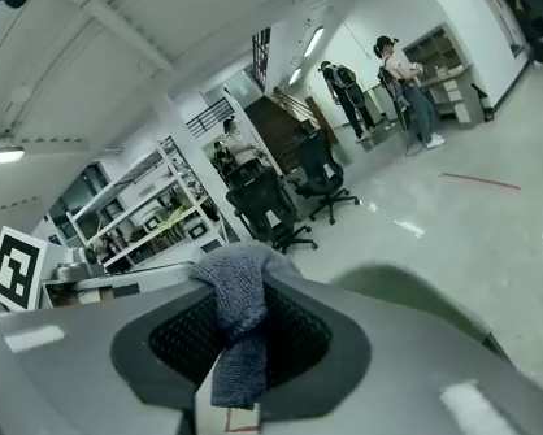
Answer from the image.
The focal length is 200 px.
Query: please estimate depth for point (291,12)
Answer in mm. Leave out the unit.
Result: 1901
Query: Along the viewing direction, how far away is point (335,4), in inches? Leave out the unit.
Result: 91.4
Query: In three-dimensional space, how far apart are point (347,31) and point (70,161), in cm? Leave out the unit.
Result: 546.2
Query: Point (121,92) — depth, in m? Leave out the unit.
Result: 1.819
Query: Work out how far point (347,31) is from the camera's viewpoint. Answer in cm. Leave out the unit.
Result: 269.6
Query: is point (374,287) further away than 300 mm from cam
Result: Yep
